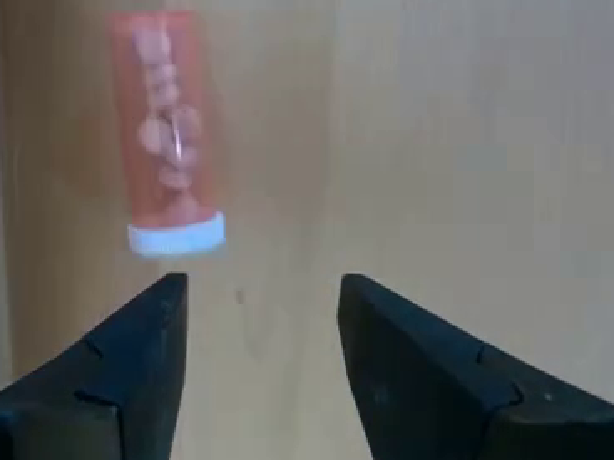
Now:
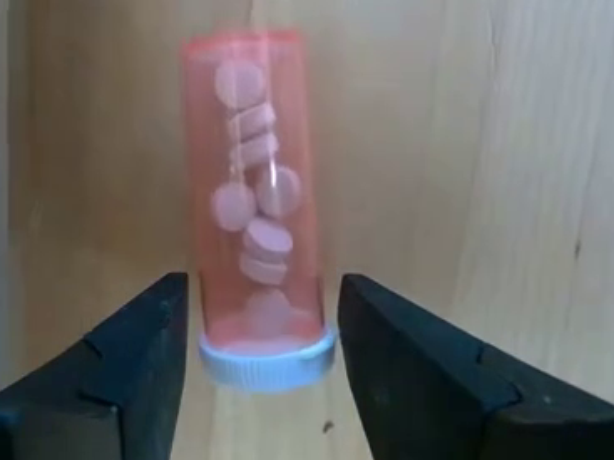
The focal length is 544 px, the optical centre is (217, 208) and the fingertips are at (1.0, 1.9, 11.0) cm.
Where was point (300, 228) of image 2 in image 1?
[202, 149]
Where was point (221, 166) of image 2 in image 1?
[143, 107]
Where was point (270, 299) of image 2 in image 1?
[181, 199]
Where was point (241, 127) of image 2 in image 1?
[155, 79]
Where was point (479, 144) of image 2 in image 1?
[323, 87]
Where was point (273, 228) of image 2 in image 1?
[185, 152]
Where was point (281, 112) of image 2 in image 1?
[183, 69]
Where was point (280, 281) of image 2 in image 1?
[188, 186]
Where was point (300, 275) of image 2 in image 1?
[202, 183]
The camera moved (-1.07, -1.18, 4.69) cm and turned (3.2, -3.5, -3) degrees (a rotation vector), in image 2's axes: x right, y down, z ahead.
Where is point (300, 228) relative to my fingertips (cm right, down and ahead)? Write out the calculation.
Match in image 1: (202, 149)
Lens distortion: small
With the camera's turn undone = (202, 149) rotated by (-3.2, 3.5, 3) degrees = (238, 180)
Parallax in x = 238 - 300 = -62 px
Pixels from centre = 238 - 217 = 21 px
Depth = (focal length * move right - pixels from centre * move ahead) / parallax = (544 * (-1.07) - 21 * 4.69) / (-62) = (-582.08 - 98.49) / (-62) = -680.57 / (-62) = 11.0 cm
Right of the camera = (x - centre x) * depth / focal length = (300 - 217) * 11.0 / 544 = 1.7 cm
Down from the camera = (y - centre y) * depth / focal length = (228 - 208) * 11.0 / 544 = 0.4 cm
Offset = (right, down, depth) - fingertips = (1.7, 0.4, 11.0) - (1.0, 1.9, 11.0) = (0.7, -1.5, 0.0) cm
If I closed now, would that point be between the fingertips? maybe
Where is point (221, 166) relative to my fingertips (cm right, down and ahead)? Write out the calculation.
Match in image 1: (143, 107)
Lens distortion: small
With the camera's turn undone = (143, 107) rotated by (-3.2, 3.5, 3) degrees = (182, 136)
Parallax in x = 182 - 221 = -39 px
Pixels from centre = 182 - 217 = -35 px
Depth = (focal length * move right - pixels from centre * move ahead) / parallax = (544 * (-1.07) - (-35) * 4.69) / (-39) = (-582.08 - (-164.15)) / (-39) = -417.93 / (-39) = 10.7 cm
Right of the camera = (x - centre x) * depth / focal length = (221 - 217) * 10.7 / 544 = 0.1 cm
Down from the camera = (y - centre y) * depth / focal length = (166 - 208) * 10.7 / 544 = -0.8 cm
Offset = (right, down, depth) - fingertips = (0.1, -0.8, 10.7) - (1.0, 1.9, 11.0) = (-0.9, -2.7, -0.3) cm
If I closed now, would that point be between the fingertips? no
